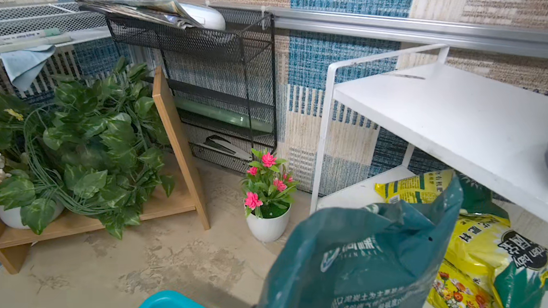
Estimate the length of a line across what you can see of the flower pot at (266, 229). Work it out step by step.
Real size ≈ 8.1 cm
Edge pixels: (250, 229), (288, 222)
Apparent size = √((288 - 250)² + (229 - 222)²) = 39 px
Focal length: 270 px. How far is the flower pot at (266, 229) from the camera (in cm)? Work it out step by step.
Distance = focal length × real size / apparent size = 270 × 8.1 / 39 = 56.1 cm
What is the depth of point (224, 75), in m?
0.672
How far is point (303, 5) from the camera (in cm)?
52.3
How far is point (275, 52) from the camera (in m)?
0.601
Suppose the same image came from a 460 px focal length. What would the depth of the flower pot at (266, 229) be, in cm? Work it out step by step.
Distance = focal length × real size / apparent size = 460 × 8.1 / 39 = 95.5 cm
